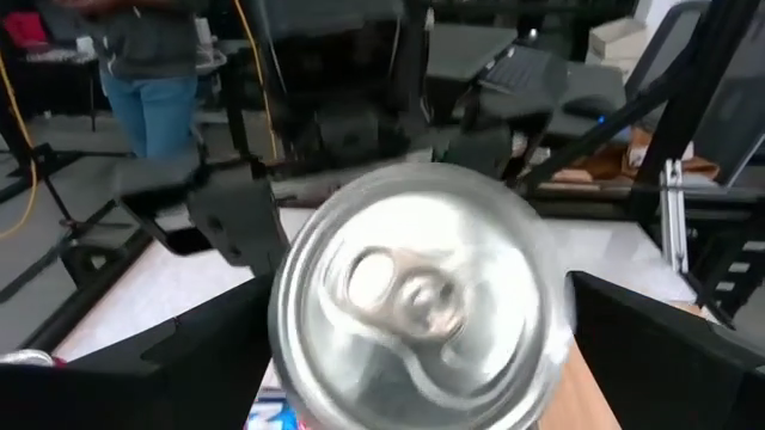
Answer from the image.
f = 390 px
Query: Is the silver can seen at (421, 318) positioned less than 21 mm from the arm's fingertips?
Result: No.
